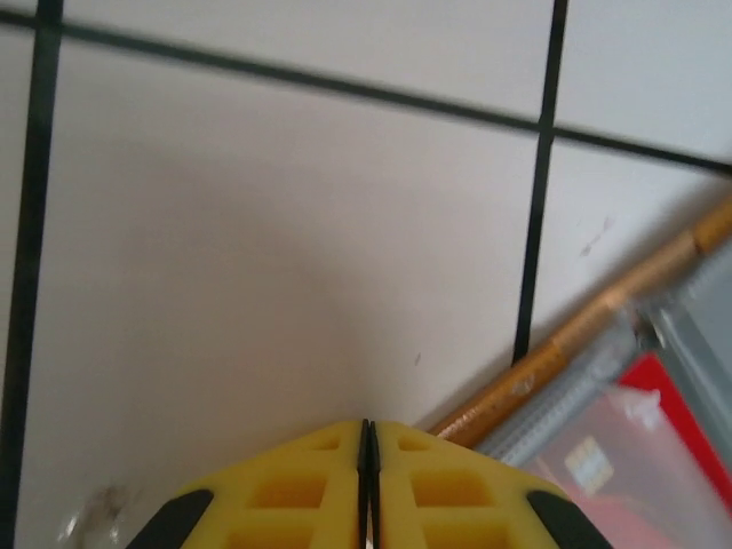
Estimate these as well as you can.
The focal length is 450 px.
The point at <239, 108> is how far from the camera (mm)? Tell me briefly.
Measured from the camera, the point at <239, 108> is 86 mm away.
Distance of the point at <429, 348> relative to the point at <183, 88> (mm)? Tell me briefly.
The 3D distance between the point at <183, 88> and the point at <429, 348> comes to 71 mm.
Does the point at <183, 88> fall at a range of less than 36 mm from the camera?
No.
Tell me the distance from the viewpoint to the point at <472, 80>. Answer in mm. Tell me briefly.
The distance from the camera to the point at <472, 80> is 98 mm.
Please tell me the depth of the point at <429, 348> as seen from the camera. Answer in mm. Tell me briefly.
The point at <429, 348> is at a depth of 98 mm.
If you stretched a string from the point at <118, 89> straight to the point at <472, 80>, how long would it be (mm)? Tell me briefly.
The point at <118, 89> and the point at <472, 80> sit about 70 mm from each other.
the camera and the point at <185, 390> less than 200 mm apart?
Yes.
